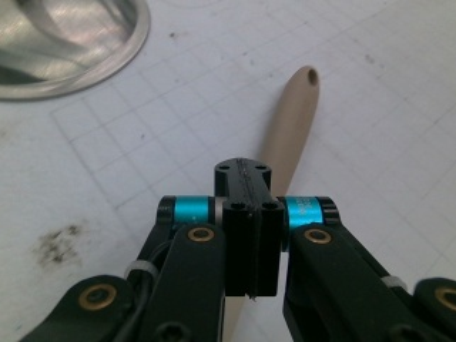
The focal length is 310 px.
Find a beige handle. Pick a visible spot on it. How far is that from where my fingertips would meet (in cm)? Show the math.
Where the fingertips would meet: at (236, 191), depth ≈ 11.4 cm
Beige handle: at (288, 131), depth ≈ 17.2 cm
Forward = object depth - fingertip depth = 17.2 - 11.4 = 5.8 cm
Right of the fingertips ≈ 3.4 cm
Down from the fingertips ≈ -2.9 cm
Distance = sqrt(forward^2 + right^2 + down^2) = sqrt(5.8^2 + 3.4^2 + (-2.9)^2) = 7.3 cm
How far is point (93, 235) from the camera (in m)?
0.142
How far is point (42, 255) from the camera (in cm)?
13.5
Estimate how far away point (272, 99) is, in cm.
19.7
